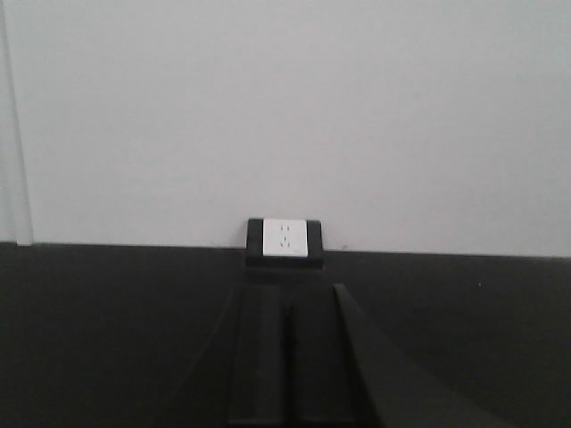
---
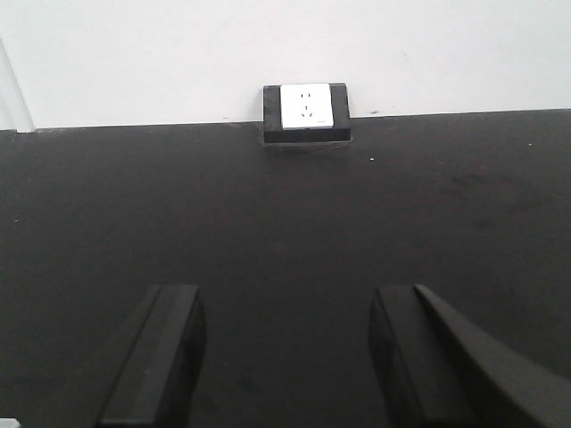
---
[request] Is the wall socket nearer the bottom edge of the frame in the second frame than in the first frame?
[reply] no
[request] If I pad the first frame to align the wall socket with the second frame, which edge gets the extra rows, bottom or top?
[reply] bottom
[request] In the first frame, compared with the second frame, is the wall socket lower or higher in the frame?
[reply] lower
